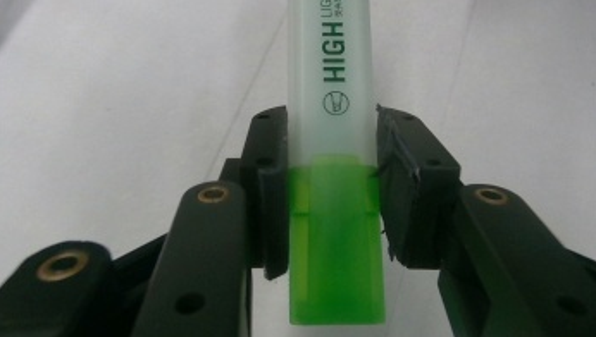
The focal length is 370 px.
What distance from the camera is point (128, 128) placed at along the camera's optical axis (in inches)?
6.85

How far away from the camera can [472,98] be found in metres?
0.168

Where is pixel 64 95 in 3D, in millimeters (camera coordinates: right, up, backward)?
(-114, 36, -183)

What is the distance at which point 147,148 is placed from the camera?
0.556ft

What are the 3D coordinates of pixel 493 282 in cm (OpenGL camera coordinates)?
(3.2, -1.9, -6.1)

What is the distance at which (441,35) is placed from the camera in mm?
183

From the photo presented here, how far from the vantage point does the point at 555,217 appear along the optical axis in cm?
14.7

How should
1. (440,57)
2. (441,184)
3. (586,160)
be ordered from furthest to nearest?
1. (440,57)
2. (586,160)
3. (441,184)

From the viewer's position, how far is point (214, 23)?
0.193 meters

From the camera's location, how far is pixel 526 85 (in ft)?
0.558

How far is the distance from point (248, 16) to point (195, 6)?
0.099ft

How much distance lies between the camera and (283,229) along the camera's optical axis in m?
0.083

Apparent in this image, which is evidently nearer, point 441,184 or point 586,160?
point 441,184

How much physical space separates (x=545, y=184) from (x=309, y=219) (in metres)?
0.119

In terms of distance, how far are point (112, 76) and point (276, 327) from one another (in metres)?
0.142

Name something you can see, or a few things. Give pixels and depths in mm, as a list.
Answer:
- highlighter (336,73): 96 mm

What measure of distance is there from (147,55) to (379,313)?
166 mm

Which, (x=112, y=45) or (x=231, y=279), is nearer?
(x=231, y=279)
